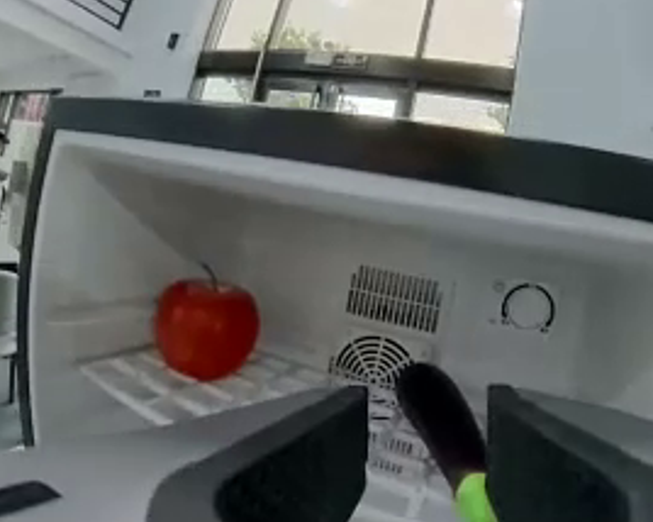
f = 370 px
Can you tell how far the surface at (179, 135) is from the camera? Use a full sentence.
Seen from the camera, the surface at (179, 135) lies at a depth of 0.162 m.
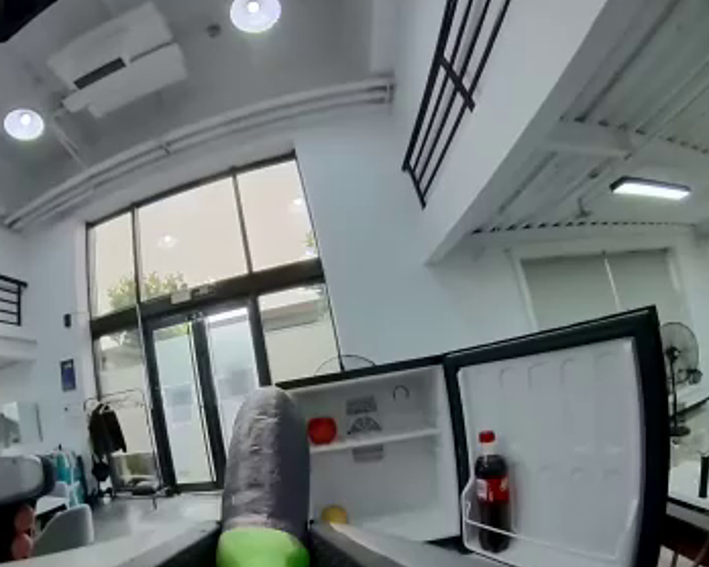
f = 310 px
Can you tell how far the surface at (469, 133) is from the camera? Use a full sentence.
Seen from the camera, the surface at (469, 133) lies at a depth of 2.453 m.
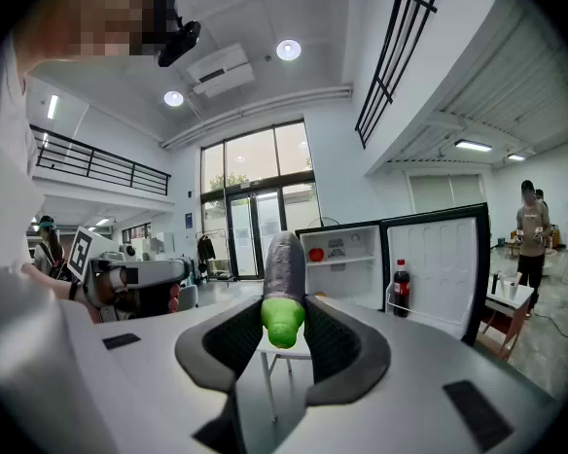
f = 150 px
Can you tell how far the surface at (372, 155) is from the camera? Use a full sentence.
Seen from the camera, the surface at (372, 155) lies at a depth of 2.549 m.
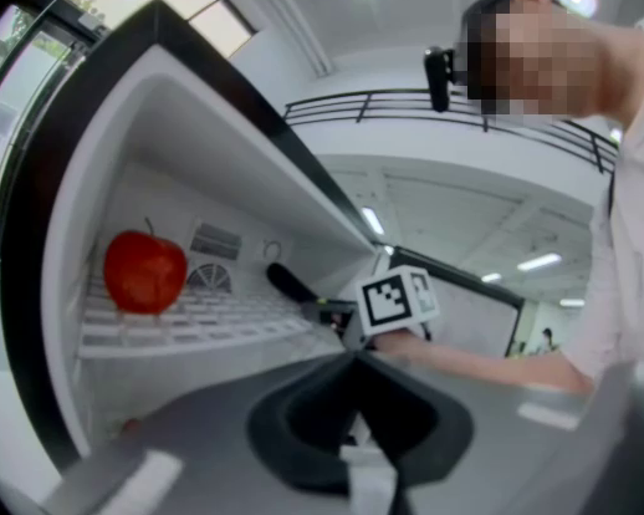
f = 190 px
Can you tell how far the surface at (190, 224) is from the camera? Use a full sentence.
Seen from the camera, the surface at (190, 224) lies at a depth of 0.263 m.
